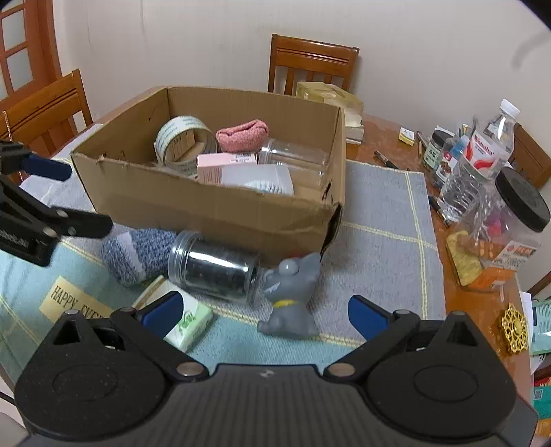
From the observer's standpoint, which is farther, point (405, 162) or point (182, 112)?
point (405, 162)

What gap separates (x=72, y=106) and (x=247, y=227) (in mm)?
867

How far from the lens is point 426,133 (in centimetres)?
104.2

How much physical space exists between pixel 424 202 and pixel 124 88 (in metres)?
1.79

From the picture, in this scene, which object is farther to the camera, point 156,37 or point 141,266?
point 156,37

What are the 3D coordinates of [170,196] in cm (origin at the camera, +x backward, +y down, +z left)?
(-21.3, -3.4, 8.5)

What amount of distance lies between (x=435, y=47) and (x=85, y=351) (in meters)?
1.36

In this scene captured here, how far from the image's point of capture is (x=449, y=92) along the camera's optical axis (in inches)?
32.99

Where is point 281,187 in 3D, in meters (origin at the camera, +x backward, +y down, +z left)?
(-0.283, -0.053, -0.017)

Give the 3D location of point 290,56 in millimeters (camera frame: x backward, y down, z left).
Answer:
(-942, -802, -104)

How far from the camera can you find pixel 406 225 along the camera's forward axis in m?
0.32

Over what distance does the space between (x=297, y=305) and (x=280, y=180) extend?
0.15 metres

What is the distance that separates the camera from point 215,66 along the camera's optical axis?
110.7 centimetres

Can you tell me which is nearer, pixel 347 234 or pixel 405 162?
pixel 347 234

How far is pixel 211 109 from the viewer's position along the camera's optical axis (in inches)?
14.58

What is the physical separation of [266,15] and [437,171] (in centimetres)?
105.5

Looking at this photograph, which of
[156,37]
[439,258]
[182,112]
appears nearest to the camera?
[439,258]

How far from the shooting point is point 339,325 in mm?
230

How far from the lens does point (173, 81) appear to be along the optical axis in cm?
121.5

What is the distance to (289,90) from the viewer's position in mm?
1065

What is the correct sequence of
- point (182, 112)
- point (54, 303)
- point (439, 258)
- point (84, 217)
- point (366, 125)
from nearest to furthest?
point (84, 217) → point (54, 303) → point (439, 258) → point (182, 112) → point (366, 125)

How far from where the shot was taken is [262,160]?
335 millimetres

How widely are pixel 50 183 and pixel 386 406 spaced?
54.1 cm
